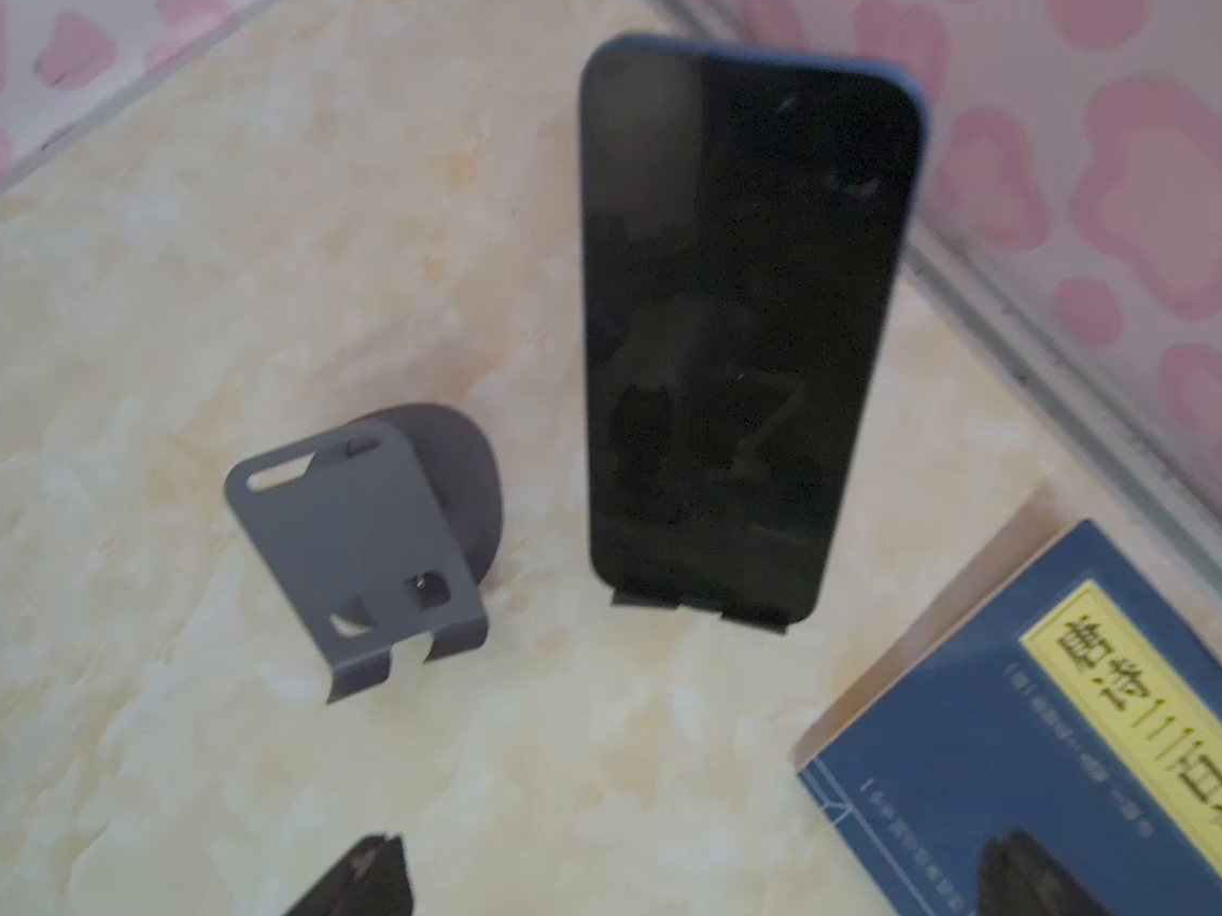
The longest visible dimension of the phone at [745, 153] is 14.3 centimetres.
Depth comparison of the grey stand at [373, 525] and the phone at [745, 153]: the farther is the grey stand.
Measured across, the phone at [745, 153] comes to 6.8 centimetres.
